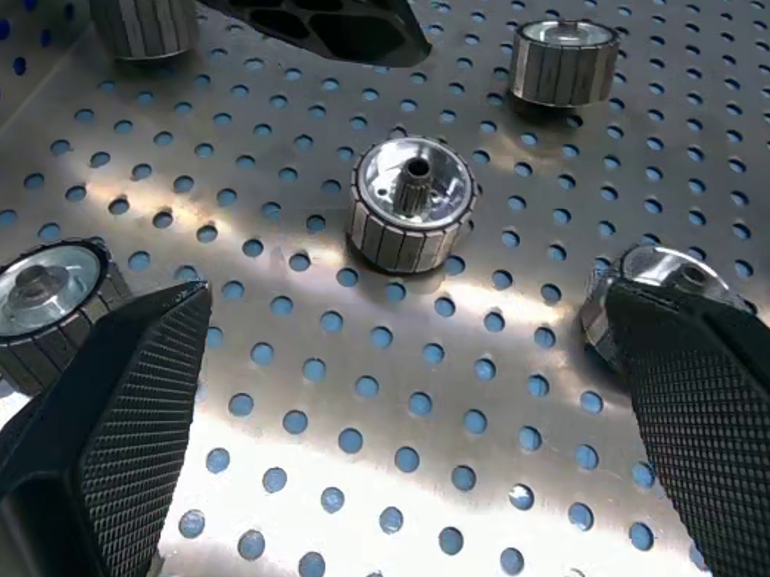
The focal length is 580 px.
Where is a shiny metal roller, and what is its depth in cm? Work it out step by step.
Position in the image: (563, 56)
Edges: (513, 64), (614, 64)
Apparent size = 614 - 513 = 101 px
Physical size ≈ 3.5 cm
Depth = focal length * physical size / apparent size = 580 * 3.5 / 101 = 20.1 cm
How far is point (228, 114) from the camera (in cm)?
21.9
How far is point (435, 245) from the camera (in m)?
0.169
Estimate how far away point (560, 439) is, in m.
0.160
